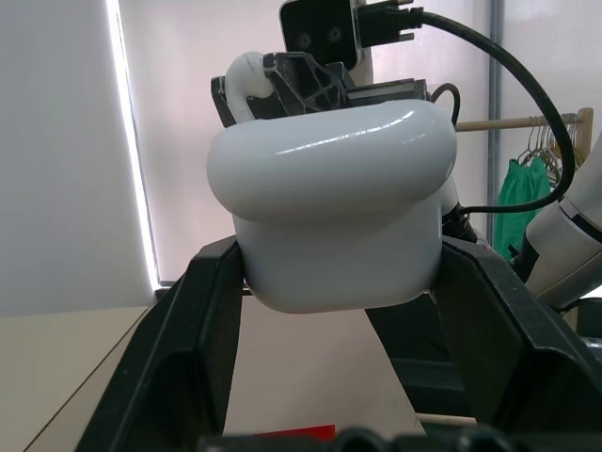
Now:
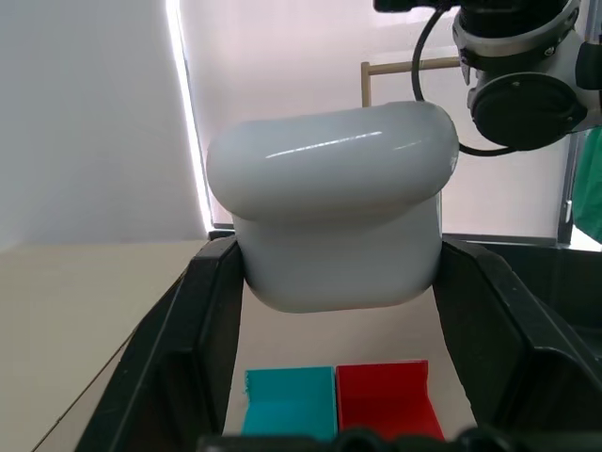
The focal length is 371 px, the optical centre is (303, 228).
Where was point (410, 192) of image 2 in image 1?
on the gripper
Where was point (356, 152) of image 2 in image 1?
moved
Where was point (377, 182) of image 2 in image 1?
moved
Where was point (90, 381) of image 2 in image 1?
out of view
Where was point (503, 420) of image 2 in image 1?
on the gripper
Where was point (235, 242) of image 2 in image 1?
on the gripper
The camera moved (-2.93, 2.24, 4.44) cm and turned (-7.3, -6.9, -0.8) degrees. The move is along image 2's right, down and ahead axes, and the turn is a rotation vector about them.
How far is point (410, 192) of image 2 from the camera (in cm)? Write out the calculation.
Match in image 1: it moves with the camera, so can't triangulate
Depth by eye: about 7.5 cm
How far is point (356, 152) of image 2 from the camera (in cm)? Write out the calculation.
Match in image 1: it moved, so can't triangulate
Depth by eye: about 7.2 cm
